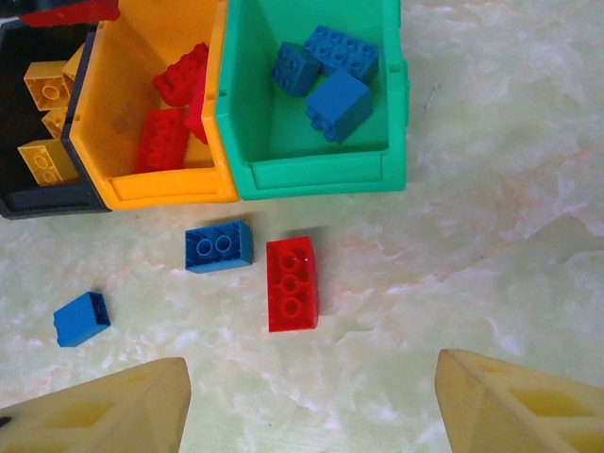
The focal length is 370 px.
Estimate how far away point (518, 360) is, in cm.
22.4
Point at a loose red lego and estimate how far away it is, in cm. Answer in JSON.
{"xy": [292, 283], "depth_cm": 25.9}
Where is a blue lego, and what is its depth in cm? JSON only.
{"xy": [219, 246], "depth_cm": 28.3}
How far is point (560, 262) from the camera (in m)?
0.234
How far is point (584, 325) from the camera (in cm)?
22.0
